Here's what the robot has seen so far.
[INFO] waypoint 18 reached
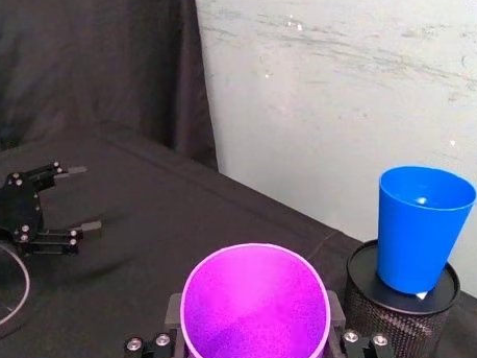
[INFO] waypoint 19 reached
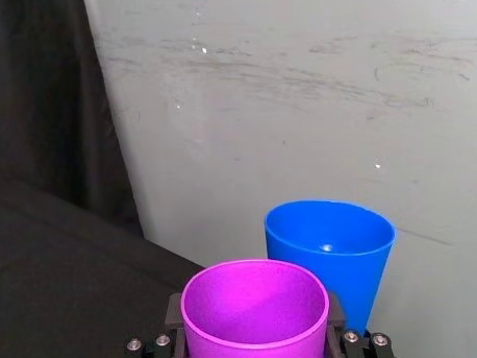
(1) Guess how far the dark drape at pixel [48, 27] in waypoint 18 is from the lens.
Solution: 75.0 centimeters or so.
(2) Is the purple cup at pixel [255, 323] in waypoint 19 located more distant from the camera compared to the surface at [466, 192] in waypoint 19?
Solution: No.
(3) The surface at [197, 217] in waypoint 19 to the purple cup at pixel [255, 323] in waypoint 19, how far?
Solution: Looks like 74.8 centimeters.
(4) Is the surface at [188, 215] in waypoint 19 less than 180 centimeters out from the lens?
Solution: Yes.
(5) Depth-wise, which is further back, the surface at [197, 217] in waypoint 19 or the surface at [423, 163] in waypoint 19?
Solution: Probably the surface at [197, 217] in waypoint 19.
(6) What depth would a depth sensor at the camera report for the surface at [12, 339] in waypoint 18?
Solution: Somewhere near 39.3 centimeters.
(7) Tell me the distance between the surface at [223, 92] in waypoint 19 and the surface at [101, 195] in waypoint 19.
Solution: Around 40.1 centimeters.
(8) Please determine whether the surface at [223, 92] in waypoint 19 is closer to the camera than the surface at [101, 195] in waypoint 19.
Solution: Yes.
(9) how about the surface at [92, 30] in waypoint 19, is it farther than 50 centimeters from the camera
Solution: Yes.
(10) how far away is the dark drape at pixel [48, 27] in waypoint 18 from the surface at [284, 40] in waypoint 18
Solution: Best guess: 45.6 centimeters.
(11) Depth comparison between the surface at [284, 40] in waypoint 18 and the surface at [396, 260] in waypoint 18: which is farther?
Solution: That's the surface at [284, 40] in waypoint 18.
